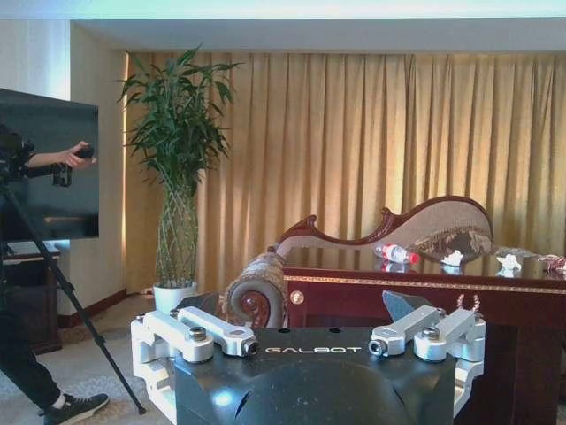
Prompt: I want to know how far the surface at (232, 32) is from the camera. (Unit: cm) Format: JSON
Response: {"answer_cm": 267.5}

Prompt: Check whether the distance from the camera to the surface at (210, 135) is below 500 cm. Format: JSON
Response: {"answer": true}

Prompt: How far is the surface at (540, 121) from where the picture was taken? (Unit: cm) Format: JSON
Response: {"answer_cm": 311.7}

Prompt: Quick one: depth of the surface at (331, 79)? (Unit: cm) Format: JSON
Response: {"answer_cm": 319.2}

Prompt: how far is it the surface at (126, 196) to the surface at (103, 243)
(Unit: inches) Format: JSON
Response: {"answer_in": 20.7}

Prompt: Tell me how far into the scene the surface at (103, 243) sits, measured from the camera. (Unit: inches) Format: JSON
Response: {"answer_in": 118.8}

